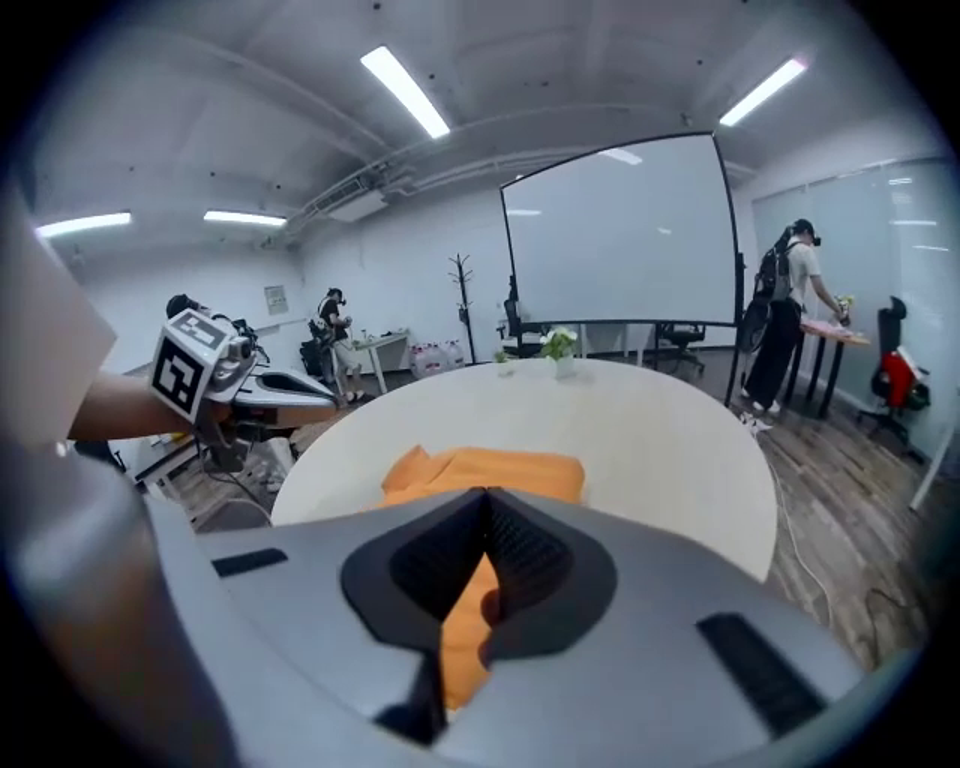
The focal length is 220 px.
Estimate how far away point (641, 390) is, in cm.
50.4
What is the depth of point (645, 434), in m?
0.345
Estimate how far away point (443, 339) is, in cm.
347.9
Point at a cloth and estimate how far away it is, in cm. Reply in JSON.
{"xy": [555, 476], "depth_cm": 24.5}
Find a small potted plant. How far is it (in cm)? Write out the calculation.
Position in the image: (558, 342)
Opposite edges: (555, 372), (560, 327)
Span in the image = sqrt((560 - 555)^2 + (372 - 327)^2) = 45 px
Physical span: about 13.3 cm
Distance from the camera = focal length * physical span / span in the image = 220 * 13.3 / 45 = 65.0 cm
